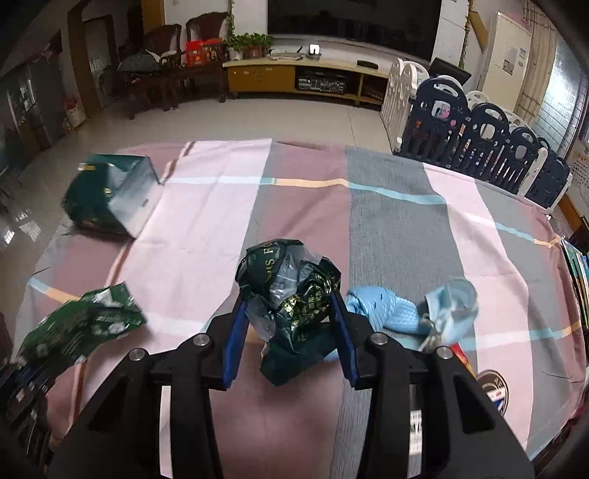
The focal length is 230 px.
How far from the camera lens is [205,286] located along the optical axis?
7.99 inches

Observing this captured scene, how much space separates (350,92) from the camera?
5.554ft

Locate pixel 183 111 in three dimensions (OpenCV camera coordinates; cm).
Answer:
(-104.8, -123.9, 176.1)

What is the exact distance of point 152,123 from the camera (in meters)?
1.659

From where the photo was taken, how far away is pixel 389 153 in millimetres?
1305

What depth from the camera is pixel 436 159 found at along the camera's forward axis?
1176 millimetres

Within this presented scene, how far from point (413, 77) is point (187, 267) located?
138.2cm

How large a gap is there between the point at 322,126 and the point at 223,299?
1.570 m

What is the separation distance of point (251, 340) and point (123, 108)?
3.712 m

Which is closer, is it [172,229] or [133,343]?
[133,343]

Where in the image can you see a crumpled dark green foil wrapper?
(291,291)

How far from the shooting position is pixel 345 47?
1602 millimetres

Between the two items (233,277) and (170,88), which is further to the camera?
(170,88)

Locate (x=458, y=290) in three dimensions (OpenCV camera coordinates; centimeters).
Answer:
(14.8, 4.5, 15.8)

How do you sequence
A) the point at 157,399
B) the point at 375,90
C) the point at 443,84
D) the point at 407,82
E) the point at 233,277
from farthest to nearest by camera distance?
1. the point at 375,90
2. the point at 407,82
3. the point at 443,84
4. the point at 233,277
5. the point at 157,399

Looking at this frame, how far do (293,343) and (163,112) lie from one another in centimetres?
254.8

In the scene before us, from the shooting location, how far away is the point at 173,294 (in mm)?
195

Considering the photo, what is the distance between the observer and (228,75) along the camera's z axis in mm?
1616
